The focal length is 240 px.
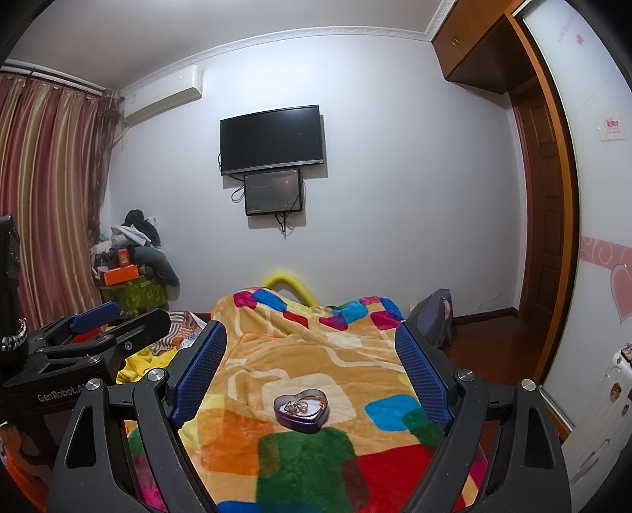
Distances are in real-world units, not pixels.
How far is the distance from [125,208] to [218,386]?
214.3 centimetres

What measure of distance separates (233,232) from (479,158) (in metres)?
2.016

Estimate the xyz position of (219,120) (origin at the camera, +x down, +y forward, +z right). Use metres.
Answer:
(-1.095, 1.583, -0.694)

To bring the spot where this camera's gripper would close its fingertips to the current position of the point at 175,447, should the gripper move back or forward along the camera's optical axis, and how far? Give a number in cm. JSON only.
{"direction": "back", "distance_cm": 7.8}

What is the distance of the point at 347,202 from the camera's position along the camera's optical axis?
1.630m

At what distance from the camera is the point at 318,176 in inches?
63.44

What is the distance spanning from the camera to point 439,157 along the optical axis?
149.7 centimetres

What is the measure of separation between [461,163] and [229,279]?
6.621ft

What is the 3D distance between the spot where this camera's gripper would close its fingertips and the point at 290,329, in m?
0.720

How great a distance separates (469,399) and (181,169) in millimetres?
2095

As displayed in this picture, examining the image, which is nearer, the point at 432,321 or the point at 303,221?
the point at 432,321

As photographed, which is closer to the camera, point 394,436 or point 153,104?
point 394,436

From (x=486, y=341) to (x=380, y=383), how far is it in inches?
61.45

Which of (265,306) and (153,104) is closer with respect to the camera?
(265,306)

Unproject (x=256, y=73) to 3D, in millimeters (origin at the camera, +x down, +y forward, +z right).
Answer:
(-1492, 1481, -413)

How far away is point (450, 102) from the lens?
138.7cm

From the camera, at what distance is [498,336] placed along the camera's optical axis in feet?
4.699

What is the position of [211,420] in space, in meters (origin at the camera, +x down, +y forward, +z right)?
(0.270, 0.327, -0.164)

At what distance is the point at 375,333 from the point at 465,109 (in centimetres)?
189.3

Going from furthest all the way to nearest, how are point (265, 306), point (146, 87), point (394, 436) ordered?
1. point (146, 87)
2. point (265, 306)
3. point (394, 436)

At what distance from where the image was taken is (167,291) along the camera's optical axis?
188.8 centimetres

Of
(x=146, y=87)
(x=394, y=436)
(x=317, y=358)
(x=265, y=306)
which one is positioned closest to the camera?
(x=394, y=436)

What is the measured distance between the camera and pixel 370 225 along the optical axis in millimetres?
1646

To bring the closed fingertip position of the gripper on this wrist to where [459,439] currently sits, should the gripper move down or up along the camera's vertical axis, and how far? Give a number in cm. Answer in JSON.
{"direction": "down", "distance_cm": 2.2}

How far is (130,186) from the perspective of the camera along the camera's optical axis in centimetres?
173.8

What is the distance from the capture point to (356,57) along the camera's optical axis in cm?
138.7

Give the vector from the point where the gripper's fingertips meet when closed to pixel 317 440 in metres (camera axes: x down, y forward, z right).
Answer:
(0.258, 0.192, 0.014)
